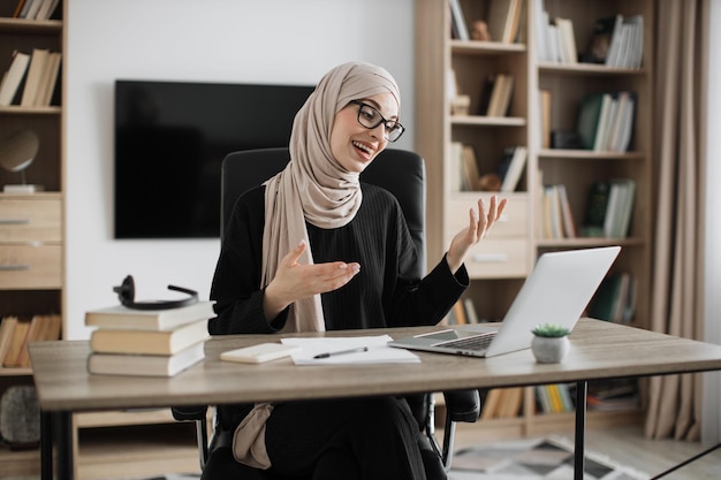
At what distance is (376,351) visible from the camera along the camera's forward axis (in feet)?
4.98

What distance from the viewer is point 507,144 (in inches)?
153

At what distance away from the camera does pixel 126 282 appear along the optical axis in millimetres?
1390

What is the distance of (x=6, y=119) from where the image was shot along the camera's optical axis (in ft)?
11.3

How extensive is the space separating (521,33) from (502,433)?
1.77 meters

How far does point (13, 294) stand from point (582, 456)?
2.50 metres

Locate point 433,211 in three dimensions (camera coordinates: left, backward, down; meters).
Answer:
(-0.32, -3.70, -0.13)

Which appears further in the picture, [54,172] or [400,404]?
[54,172]

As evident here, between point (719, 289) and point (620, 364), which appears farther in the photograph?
point (719, 289)

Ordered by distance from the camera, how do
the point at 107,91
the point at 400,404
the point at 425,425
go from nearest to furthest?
1. the point at 400,404
2. the point at 425,425
3. the point at 107,91

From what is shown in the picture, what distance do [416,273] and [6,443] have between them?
209cm

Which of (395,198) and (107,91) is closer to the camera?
(395,198)

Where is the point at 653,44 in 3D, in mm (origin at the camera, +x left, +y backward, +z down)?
(-1374, -3973, -918)

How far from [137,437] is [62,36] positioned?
1.64 m

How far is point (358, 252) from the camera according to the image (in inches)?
79.7

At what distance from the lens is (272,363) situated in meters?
1.44

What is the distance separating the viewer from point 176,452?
3.37m

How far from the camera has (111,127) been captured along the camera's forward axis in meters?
3.53

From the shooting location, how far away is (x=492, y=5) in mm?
3883

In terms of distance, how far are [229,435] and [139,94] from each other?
2.13 m

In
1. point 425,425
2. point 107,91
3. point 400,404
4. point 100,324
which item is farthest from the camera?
point 107,91

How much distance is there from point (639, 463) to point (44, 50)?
292 cm

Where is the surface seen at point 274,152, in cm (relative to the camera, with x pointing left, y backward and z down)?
(23, -224, -23)
